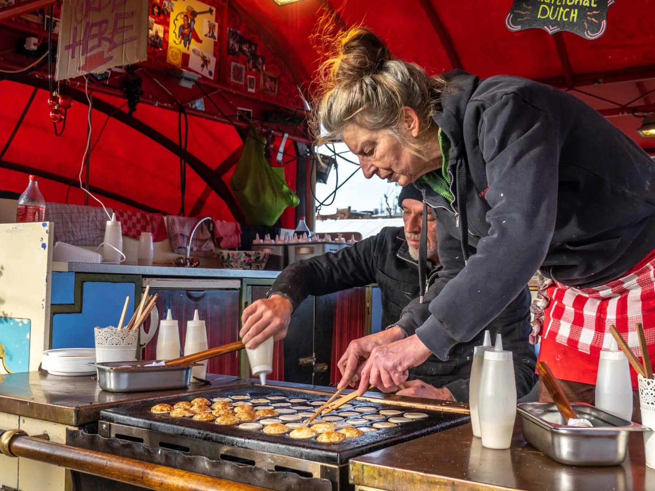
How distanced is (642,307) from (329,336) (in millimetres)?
3083

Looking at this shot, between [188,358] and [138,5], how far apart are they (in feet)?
6.27

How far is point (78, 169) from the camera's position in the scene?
5.54 metres

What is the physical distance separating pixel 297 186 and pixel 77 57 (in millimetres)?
3878

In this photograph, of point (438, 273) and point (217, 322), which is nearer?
point (438, 273)

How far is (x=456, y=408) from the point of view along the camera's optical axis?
5.01ft

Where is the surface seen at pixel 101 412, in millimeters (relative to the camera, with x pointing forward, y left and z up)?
(1489, 517, -383)

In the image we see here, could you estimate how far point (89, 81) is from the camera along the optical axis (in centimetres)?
507

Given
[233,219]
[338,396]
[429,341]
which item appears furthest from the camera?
[233,219]

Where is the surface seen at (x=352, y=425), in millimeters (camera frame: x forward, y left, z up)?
(1370, -53, -380)

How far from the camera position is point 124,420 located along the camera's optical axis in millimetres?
1440

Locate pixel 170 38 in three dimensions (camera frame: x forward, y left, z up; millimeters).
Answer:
(5759, 1395, 1837)

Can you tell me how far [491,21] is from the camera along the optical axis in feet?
19.9

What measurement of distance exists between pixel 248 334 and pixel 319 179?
5.40 meters

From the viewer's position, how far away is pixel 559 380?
6.03 ft

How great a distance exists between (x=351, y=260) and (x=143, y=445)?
1.78 meters

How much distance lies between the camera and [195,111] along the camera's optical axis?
612 cm

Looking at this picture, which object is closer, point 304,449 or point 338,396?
point 304,449

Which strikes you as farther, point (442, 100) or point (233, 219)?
point (233, 219)

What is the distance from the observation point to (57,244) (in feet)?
9.76

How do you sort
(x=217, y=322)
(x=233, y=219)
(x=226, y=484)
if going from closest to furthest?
1. (x=226, y=484)
2. (x=217, y=322)
3. (x=233, y=219)

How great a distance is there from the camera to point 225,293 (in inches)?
153

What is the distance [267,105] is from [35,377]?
5.28 m
